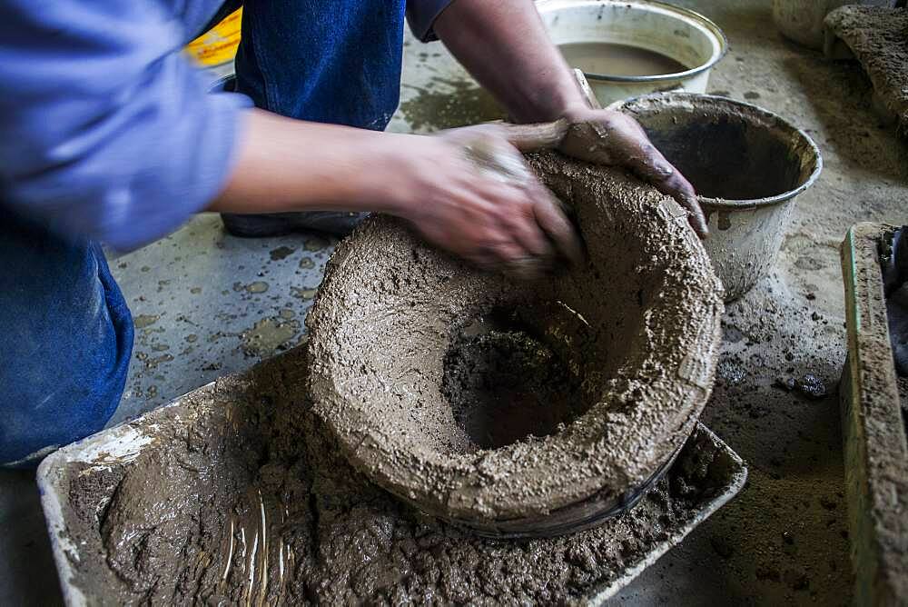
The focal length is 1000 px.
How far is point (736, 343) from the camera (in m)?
1.112
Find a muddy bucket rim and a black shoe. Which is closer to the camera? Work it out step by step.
Muddy bucket rim: pixel (747, 114), depth ~ 109.0 cm
Black shoe: pixel (291, 223), depth ~ 128.7 cm
Compare the depths: 109.0 < 128.7
Answer: muddy bucket rim
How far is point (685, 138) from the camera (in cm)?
112.5
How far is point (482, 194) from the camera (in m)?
0.824
